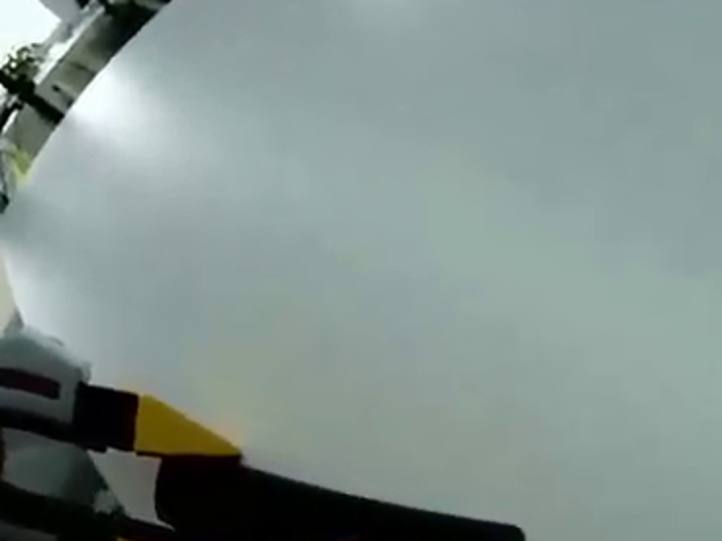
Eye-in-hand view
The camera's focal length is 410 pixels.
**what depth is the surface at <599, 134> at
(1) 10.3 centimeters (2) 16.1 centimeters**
2

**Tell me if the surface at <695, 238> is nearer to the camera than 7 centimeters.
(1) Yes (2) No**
2

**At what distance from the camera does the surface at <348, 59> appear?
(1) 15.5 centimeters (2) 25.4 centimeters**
2

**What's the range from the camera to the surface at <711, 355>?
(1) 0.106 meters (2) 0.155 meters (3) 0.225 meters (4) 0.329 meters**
1

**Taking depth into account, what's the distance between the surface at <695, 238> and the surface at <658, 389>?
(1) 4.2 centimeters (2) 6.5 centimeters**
2

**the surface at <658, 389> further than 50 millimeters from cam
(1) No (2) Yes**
2

